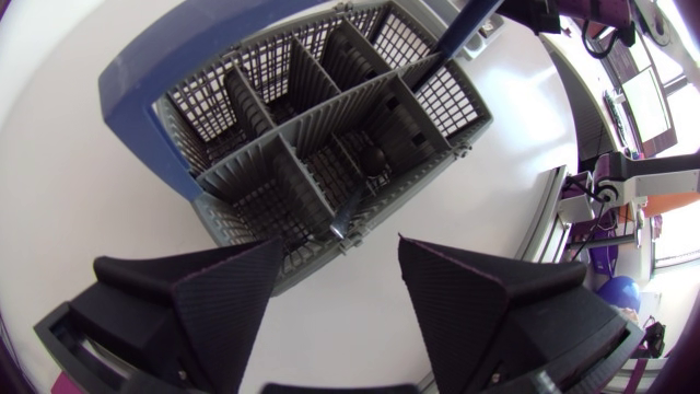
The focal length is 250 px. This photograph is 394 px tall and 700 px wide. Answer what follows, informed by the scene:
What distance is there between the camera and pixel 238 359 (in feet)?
0.20

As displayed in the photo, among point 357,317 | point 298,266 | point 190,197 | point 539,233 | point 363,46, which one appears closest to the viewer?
point 190,197

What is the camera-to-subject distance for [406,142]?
0.20 metres

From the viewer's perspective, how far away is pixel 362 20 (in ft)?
0.64

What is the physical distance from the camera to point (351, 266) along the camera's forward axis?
0.801 ft

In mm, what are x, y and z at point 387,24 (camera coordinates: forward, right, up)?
(210, 48, 153)

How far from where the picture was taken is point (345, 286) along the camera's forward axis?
0.781 ft

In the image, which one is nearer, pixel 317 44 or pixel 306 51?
pixel 306 51

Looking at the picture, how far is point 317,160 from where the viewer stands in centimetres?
24.5

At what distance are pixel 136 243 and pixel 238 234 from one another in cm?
15.8

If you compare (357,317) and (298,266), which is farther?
(357,317)

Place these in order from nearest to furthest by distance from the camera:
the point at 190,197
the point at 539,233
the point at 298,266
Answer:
1. the point at 190,197
2. the point at 298,266
3. the point at 539,233

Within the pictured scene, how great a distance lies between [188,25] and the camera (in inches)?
1.49

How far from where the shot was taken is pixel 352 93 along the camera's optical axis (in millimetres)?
154

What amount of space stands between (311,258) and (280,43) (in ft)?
0.50

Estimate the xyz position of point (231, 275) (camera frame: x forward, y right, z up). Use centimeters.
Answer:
(6.1, -3.0, -2.7)

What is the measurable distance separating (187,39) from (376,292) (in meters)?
0.26

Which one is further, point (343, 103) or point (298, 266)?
point (343, 103)

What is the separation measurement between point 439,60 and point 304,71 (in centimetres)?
11.7

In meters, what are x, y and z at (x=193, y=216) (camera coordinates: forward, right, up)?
(0.219, -0.149, -0.038)

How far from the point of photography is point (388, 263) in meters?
0.25

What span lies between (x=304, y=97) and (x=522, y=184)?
36.2 centimetres

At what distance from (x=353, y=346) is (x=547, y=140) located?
20.43 inches
